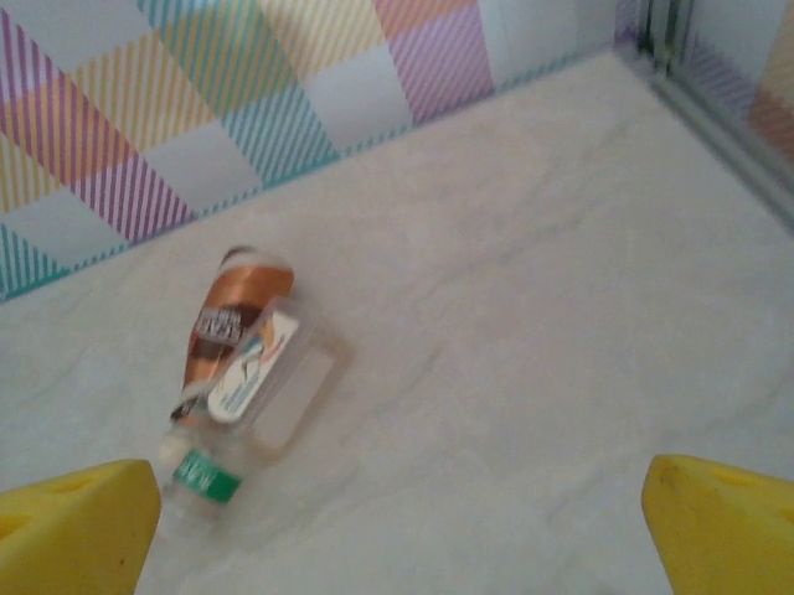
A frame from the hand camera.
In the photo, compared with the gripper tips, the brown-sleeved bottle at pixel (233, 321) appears higher.
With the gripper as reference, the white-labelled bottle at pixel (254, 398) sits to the left.
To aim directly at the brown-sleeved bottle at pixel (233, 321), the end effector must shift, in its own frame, down.
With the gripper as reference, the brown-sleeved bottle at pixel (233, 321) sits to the left.
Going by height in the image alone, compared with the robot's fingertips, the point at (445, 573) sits lower.
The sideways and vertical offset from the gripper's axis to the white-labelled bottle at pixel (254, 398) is 3.4 inches to the left and 4.5 inches down.
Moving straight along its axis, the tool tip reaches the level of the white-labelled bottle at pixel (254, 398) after 6.9 inches.
